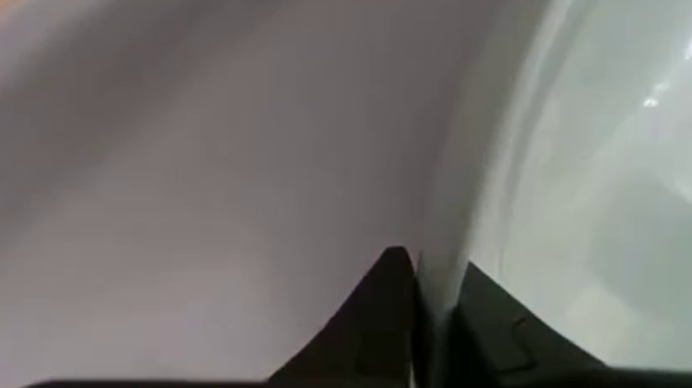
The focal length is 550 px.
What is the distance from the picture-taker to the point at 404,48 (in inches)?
5.33

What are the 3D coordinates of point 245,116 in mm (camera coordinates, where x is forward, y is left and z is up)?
(124, 23, 18)

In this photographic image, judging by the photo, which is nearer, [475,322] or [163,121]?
[475,322]

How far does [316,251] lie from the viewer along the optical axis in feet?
0.456

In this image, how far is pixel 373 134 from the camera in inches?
5.41

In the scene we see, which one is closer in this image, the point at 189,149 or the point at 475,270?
the point at 475,270

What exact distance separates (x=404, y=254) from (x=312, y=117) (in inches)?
1.77

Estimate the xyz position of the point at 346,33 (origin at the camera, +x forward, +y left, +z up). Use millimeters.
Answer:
(129, 0, 38)

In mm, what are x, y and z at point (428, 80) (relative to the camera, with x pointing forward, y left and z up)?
(140, -21, 29)

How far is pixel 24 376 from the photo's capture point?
4.69 inches

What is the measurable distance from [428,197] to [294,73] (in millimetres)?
50

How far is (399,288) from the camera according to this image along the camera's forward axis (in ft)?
0.279

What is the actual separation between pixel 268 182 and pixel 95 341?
0.052 m

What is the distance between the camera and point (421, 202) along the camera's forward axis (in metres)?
0.148

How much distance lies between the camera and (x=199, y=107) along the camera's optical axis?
0.393 ft

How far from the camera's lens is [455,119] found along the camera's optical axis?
5.71 inches

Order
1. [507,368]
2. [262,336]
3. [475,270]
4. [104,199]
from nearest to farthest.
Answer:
[507,368], [475,270], [104,199], [262,336]

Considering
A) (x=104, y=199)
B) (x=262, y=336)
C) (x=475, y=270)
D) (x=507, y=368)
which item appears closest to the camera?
(x=507, y=368)

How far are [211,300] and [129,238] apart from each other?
2.4cm

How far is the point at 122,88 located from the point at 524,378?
93 millimetres

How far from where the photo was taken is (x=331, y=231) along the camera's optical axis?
0.457ft

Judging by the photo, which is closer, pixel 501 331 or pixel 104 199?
pixel 501 331

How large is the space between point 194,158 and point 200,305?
35mm
